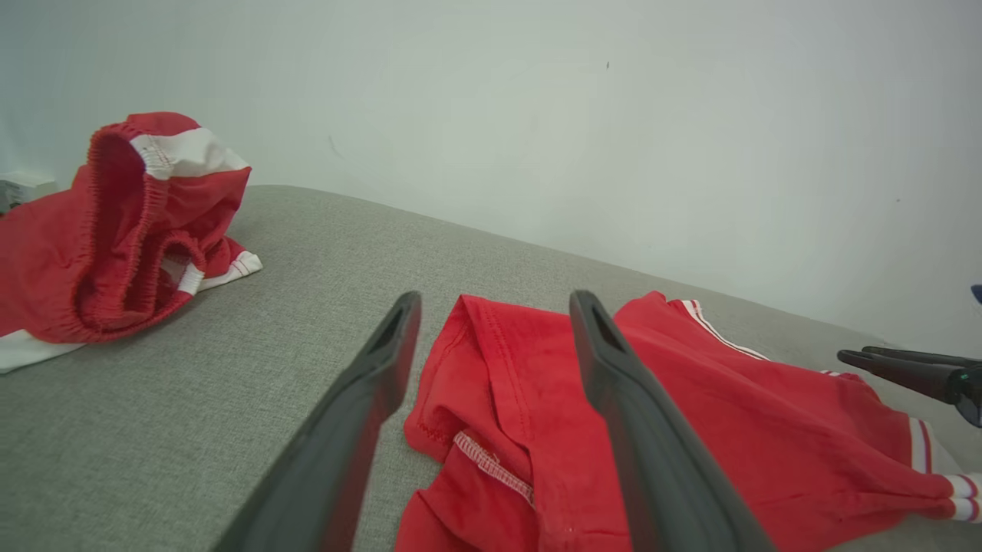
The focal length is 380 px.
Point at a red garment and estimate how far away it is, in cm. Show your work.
Location: (113, 248)
Edges: (81, 167), (149, 325)
Apparent span = √((149 − 81)² + (325 − 167)²) = 172 px
Real span ≈ 9.3 cm
Distance from the camera = focal length × real span / apparent span = 380 × 9.3 / 172 = 20.5 cm
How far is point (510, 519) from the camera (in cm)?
16.0
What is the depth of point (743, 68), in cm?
48.4
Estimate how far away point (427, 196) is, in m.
0.60
